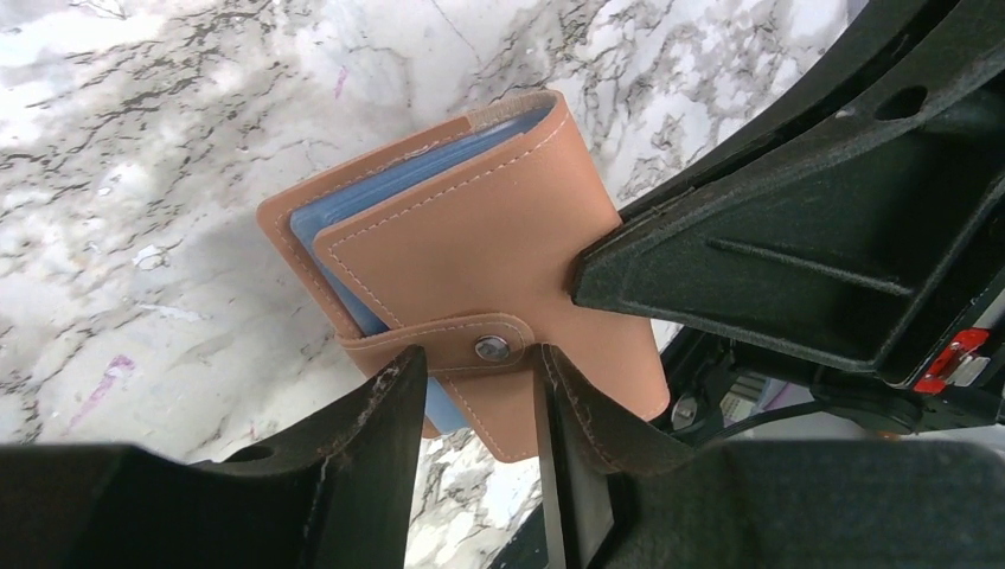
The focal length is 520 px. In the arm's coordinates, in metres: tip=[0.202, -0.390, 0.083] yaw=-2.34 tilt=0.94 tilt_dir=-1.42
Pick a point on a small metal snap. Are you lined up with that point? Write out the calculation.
Small metal snap: at (490, 346)
Spot straight below the gripper: (482, 355)
Error right in the picture ≈ -0.002 m
Error up in the picture ≈ 0.005 m
Picture right, in the arm's axes = (cos(yaw), sin(yaw)) = (cos(-2.34), sin(-2.34)) = (-0.696, -0.718)
Picture up, in the arm's axes = (-sin(yaw), cos(yaw)) = (0.718, -0.696)
Move = error right × picture right + error up × picture up = -0.002 × (-0.696, -0.718) + 0.005 × (0.718, -0.696) = (0.005, -0.002) m
New position = tip + move = (0.202, -0.390) + (0.005, -0.002) = (0.207, -0.392) m
Length of the move = √(0.005² + (-0.002)²) = 0.005 m
Lined up (within 0.02 m)? 0.005 < 0.02, so yes
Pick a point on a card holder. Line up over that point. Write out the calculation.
Card holder: at (430, 237)
Spot straight below the gripper: (482, 355)
Error right in the picture ≈ -0.022 m
Error up in the picture ≈ 0.036 m
Picture right, in the arm's axes = (cos(yaw), sin(yaw)) = (cos(-2.34), sin(-2.34)) = (-0.696, -0.718)
Picture up, in the arm's axes = (-sin(yaw), cos(yaw)) = (0.718, -0.696)
Move = error right × picture right + error up × picture up = -0.022 × (-0.696, -0.718) + 0.036 × (0.718, -0.696) = (0.041, -0.009) m
New position = tip + move = (0.202, -0.390) + (0.041, -0.009) = (0.243, -0.399) m
Length of the move = √(0.041² + (-0.009)²) = 0.042 m
Lined up already (within 0.02 m)? 0.042 ≥ 0.02, so no
